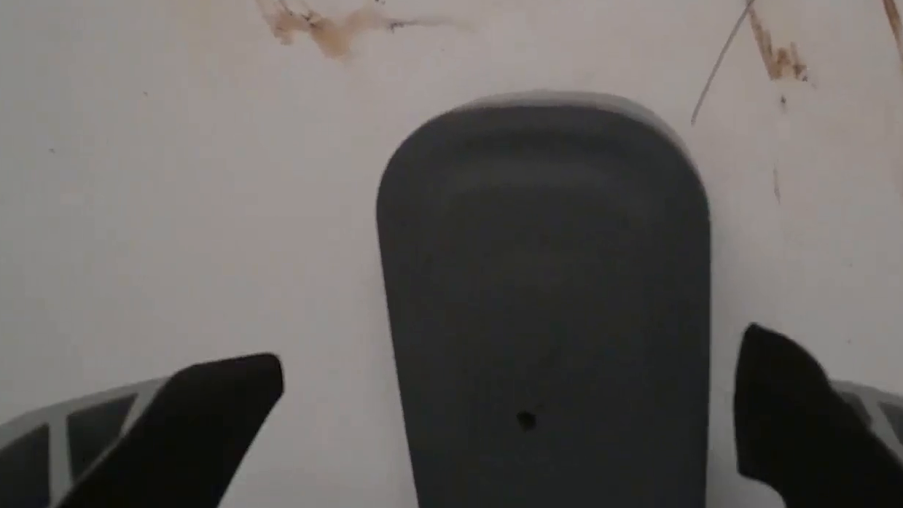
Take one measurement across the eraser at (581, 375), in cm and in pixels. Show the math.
Actual size ≈ 5.9 cm
Edges: (396, 375), (709, 375)
Apparent size = 709 - 396 = 313 px
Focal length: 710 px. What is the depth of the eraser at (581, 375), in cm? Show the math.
Depth = focal length · actual size / apparent size = 710 · 5.9 / 313 = 13.4 cm
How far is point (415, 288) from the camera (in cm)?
12.9
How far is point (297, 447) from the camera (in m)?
0.178
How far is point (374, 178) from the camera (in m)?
0.149
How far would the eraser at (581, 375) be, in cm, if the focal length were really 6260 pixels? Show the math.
Depth = focal length · actual size / apparent size = 6260 · 5.9 / 313 = 118.0 cm
